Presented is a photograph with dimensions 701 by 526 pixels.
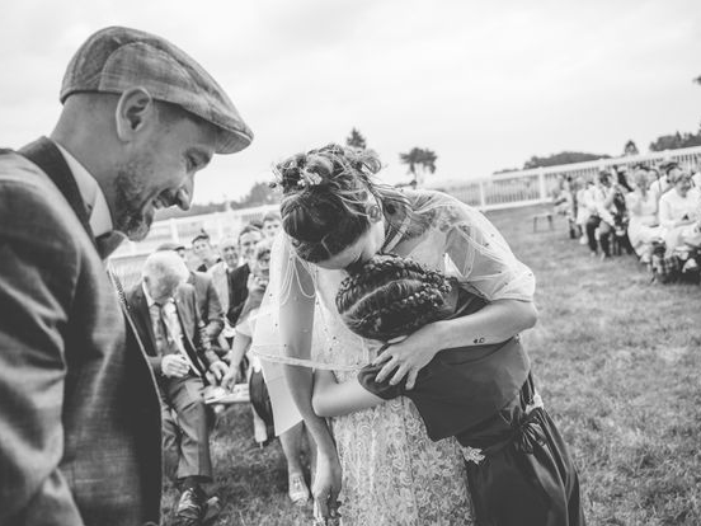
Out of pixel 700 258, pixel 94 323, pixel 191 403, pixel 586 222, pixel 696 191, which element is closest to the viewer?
pixel 94 323

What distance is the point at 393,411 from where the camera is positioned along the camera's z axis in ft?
6.06

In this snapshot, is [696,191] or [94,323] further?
[696,191]

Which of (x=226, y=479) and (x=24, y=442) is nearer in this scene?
(x=24, y=442)

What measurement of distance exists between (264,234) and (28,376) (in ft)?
19.3

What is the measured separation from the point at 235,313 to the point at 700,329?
17.9ft

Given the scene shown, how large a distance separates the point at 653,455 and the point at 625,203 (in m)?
9.04

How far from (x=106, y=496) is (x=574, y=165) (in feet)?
82.5

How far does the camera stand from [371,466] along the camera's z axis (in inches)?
73.7

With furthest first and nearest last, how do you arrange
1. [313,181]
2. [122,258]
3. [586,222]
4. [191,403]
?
[122,258] → [586,222] → [191,403] → [313,181]

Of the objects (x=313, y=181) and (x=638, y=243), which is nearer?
(x=313, y=181)

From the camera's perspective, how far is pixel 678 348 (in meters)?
5.36

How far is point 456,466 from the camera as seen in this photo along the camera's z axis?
1816mm

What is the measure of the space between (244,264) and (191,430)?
2453 mm

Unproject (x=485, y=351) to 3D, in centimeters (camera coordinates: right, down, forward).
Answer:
(45, 30, 168)

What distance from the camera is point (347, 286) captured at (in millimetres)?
1665

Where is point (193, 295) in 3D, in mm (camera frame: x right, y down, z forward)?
(-1533, 316, 4962)

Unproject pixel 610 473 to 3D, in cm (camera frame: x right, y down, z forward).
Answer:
(176, 142, 340)

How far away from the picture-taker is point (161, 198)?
122 centimetres

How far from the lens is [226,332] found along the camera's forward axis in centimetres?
573

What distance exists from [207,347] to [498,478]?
3.94 meters

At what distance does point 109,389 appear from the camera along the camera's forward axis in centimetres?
104

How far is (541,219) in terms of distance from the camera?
20.5 m
